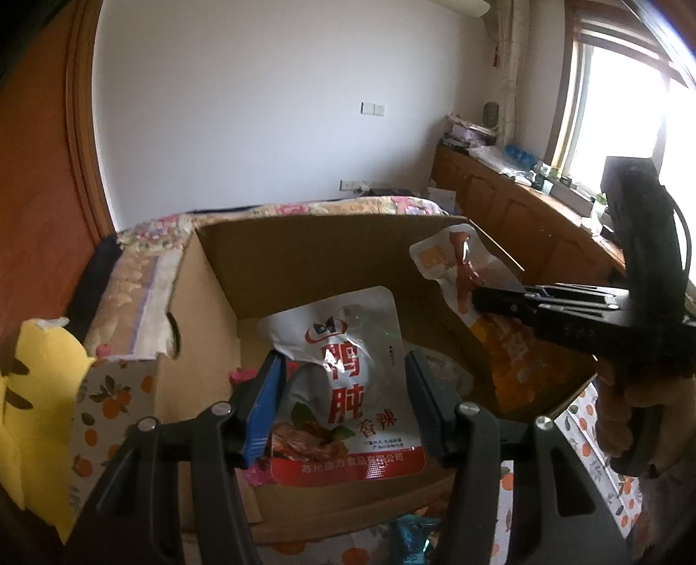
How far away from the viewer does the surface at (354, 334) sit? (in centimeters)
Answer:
approximately 12.1 centimeters
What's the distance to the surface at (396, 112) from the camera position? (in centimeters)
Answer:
approximately 157.0 centimeters
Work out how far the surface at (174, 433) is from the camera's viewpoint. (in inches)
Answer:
approximately 2.4 inches
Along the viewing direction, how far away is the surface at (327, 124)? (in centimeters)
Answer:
approximately 152.3 centimeters
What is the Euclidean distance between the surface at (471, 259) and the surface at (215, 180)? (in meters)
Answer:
approximately 1.800 meters
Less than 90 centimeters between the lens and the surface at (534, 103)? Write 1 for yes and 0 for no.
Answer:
0
